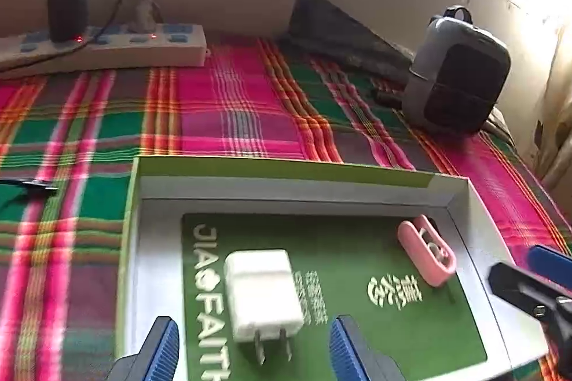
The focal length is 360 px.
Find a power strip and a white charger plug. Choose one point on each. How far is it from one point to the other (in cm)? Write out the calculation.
Power strip: at (96, 48), depth: about 30.7 cm
White charger plug: at (261, 297), depth: about 16.8 cm
Difference across the image: about 27.4 cm
Depth difference = 30.7 - 16.8 = 13.9 cm
Straight-line distance = sqrt(difference across the image^2 + depth difference^2) = sqrt(27.4^2 + 13.9^2) = 30.7 cm
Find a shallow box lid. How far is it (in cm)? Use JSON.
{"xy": [455, 190], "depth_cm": 25.1}
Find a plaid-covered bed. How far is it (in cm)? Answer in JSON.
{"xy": [21, 245], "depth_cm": 18.2}
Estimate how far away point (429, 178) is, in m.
0.237
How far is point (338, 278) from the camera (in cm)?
20.8
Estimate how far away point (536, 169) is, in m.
0.466
